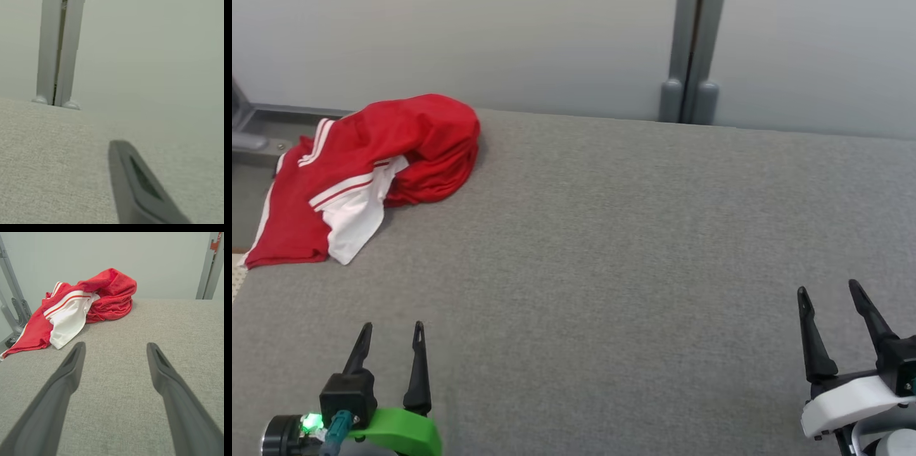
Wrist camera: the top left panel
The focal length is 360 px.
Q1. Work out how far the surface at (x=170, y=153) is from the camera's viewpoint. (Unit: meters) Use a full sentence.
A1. The camera sees the surface at (x=170, y=153) at a depth of 0.399 m.

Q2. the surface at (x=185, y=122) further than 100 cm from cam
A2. no

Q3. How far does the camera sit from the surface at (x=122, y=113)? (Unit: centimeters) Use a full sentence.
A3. The surface at (x=122, y=113) lies at roughly 77.6 cm from the camera.

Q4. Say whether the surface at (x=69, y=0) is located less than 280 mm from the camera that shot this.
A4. no

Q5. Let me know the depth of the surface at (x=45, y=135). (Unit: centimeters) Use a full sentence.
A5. From the viewpoint of this photo, the surface at (x=45, y=135) is 37.3 cm away.

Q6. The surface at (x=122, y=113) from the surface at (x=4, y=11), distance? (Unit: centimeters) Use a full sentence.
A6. The straight-line distance between the surface at (x=122, y=113) and the surface at (x=4, y=11) is 31.7 cm.

